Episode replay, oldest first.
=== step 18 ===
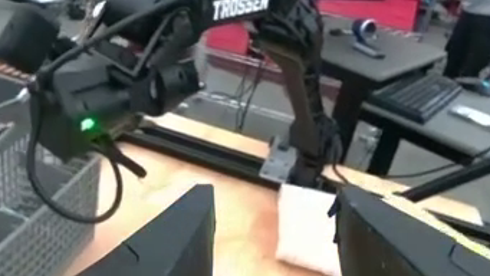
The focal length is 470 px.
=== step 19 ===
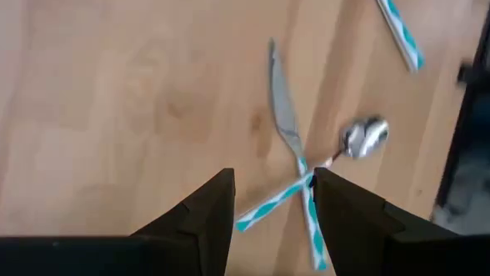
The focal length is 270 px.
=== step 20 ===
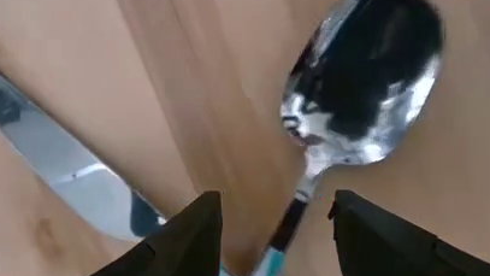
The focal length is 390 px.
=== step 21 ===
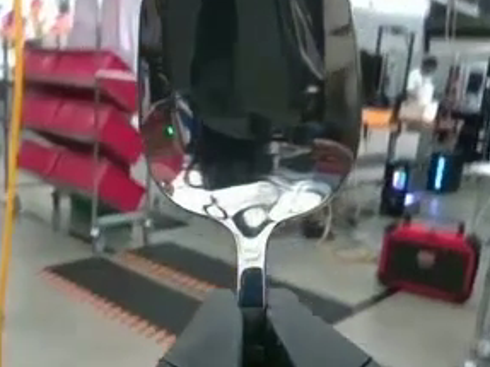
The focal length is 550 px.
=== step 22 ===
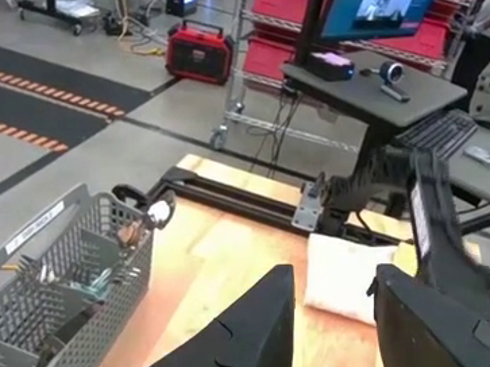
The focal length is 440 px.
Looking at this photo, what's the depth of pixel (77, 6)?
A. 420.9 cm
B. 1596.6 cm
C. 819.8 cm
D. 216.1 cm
A
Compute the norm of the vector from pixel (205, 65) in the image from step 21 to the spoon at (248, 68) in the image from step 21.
0.8 cm.
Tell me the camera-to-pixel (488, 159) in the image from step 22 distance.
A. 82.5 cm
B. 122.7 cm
B
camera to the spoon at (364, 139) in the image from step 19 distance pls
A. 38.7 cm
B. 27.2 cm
B
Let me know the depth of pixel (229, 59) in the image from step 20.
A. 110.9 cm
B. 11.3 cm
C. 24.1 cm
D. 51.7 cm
B
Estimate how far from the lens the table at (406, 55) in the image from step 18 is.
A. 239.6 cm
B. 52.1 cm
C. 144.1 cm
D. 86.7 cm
C
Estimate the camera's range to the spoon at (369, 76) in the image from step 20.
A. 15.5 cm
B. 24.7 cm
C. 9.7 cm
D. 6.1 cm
C
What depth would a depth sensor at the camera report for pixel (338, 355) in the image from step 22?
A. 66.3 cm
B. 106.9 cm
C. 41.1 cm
A
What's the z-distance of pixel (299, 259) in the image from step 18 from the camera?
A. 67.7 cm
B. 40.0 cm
A
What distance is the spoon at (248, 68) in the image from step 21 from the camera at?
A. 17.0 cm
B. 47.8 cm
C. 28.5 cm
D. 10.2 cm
D
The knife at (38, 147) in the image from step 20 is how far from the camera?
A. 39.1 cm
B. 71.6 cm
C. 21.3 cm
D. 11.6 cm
D
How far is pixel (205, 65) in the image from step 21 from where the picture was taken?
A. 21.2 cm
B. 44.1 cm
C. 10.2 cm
C
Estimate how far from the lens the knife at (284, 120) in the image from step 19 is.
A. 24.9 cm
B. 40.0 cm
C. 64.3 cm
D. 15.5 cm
A
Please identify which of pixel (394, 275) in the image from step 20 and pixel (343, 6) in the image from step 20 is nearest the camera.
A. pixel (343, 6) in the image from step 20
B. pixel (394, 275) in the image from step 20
B
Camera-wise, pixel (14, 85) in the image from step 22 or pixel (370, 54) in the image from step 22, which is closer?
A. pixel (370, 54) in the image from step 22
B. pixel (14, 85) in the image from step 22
A
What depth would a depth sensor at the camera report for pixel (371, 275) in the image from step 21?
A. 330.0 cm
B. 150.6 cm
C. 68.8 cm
A
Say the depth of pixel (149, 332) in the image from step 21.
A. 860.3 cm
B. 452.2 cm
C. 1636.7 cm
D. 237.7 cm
D
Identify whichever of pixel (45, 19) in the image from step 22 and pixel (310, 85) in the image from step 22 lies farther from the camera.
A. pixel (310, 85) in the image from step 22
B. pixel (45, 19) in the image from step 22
B
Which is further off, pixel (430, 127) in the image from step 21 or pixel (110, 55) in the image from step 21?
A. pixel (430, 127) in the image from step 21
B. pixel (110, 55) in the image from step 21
A
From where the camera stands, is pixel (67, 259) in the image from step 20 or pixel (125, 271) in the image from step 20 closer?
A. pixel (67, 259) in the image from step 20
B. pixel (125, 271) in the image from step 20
B
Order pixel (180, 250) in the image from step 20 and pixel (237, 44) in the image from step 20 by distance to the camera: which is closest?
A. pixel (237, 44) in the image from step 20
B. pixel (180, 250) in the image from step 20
B
